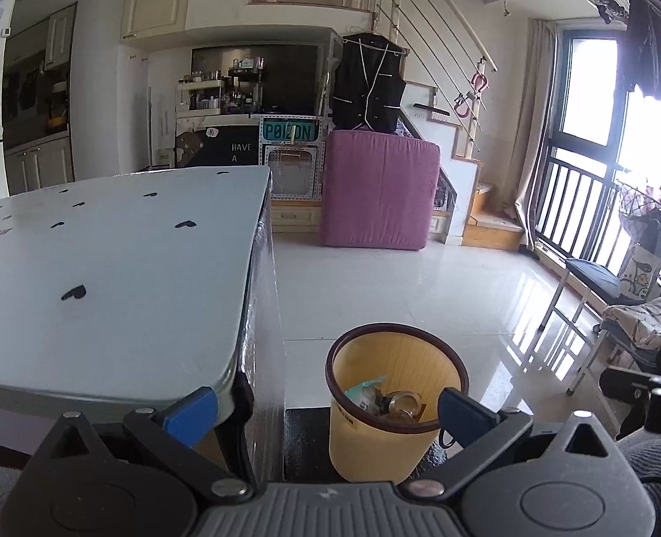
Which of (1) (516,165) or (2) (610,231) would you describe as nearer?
(2) (610,231)

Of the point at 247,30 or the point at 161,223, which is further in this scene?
the point at 247,30

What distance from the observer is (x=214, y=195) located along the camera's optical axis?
19.75 inches

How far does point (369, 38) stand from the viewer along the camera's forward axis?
5.694 ft

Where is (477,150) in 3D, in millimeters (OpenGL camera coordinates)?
(1099, 925, -2261)

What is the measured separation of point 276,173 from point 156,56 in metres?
1.485

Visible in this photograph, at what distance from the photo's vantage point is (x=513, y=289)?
6.449 feet

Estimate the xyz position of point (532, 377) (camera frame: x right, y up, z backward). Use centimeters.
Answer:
(90.7, -45.9, -123.6)

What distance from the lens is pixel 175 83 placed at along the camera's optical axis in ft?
6.982

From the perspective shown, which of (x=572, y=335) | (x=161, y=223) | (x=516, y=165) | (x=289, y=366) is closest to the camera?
(x=161, y=223)

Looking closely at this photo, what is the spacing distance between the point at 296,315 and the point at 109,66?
211.8 centimetres

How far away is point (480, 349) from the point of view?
4.578 ft

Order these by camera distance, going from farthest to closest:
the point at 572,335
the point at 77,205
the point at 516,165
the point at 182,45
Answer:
the point at 516,165
the point at 182,45
the point at 572,335
the point at 77,205

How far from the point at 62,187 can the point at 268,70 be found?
2032 mm

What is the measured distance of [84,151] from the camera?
6.000 feet

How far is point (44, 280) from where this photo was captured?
24.3cm

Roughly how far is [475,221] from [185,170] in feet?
7.499

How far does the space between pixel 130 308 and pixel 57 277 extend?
12.9 centimetres

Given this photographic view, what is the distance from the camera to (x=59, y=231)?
36.1 cm

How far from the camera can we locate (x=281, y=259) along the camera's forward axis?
78.63 inches

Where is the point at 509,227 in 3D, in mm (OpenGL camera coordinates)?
(1478, 376, -2492)

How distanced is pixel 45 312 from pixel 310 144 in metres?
2.051

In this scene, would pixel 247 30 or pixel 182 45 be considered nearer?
pixel 247 30
